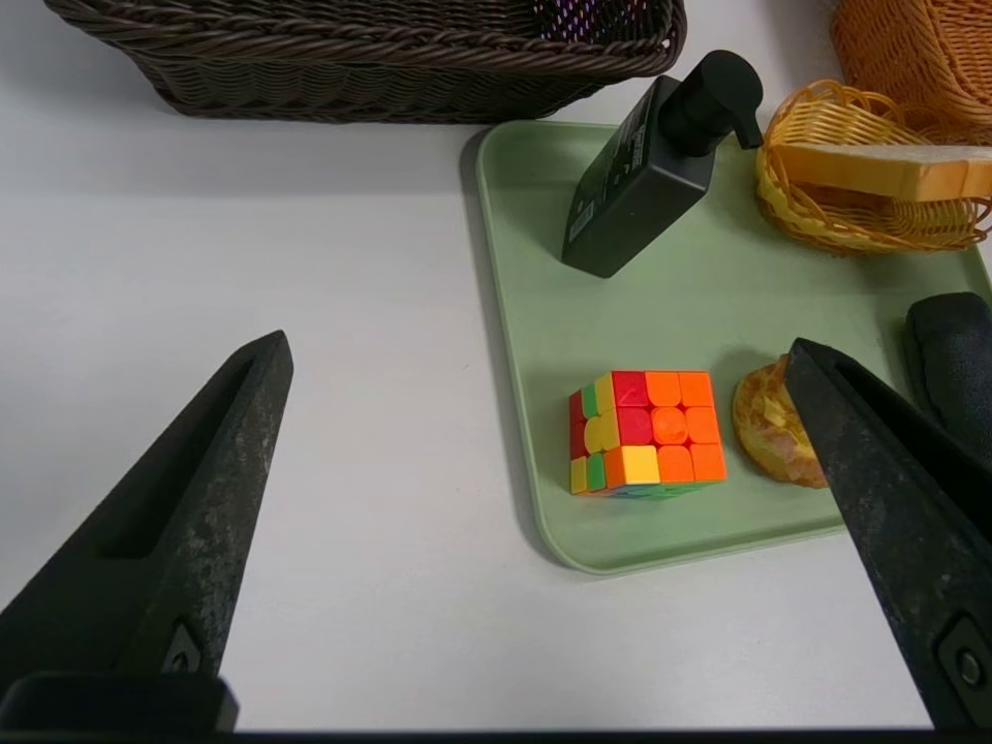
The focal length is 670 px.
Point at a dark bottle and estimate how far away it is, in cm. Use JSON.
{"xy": [644, 182], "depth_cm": 31.0}
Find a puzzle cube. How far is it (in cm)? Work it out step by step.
Pixel: (644, 427)
Edges: (571, 437), (719, 433)
Size in pixels = √((719 − 571)² + (437 − 433)²) = 148 px
Actual size ≈ 7.3 cm
Depth = focal length × actual size ÷ size in pixels = 670 × 7.3 ÷ 148 = 33.0 cm
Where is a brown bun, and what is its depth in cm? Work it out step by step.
Pixel: (768, 427)
Edges: (754, 371), (788, 482)
Size in pixels = √((788 − 754)² + (482 − 371)²) = 116 px
Actual size ≈ 6.5 cm
Depth = focal length × actual size ÷ size in pixels = 670 × 6.5 ÷ 116 = 37.5 cm
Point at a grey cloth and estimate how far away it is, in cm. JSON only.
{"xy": [965, 370], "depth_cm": 40.7}
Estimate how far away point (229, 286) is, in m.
0.34
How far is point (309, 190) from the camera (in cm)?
36.7
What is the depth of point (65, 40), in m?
0.35
